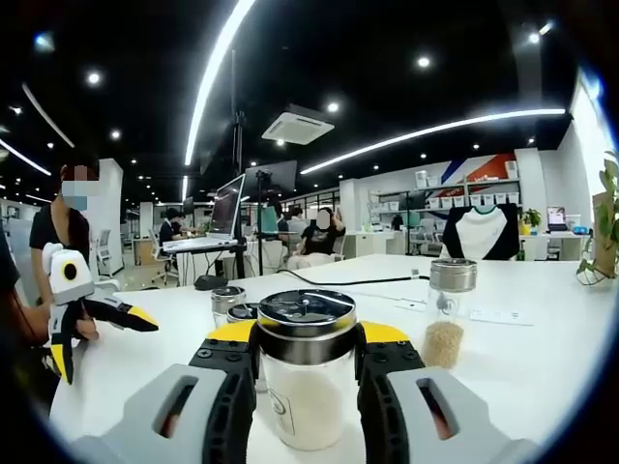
measured depth of the point at (192, 212) ... 3.9 metres
sensor-to-point at (334, 266) distance ... 0.8 metres
the point at (238, 252) depth value ... 0.8 metres
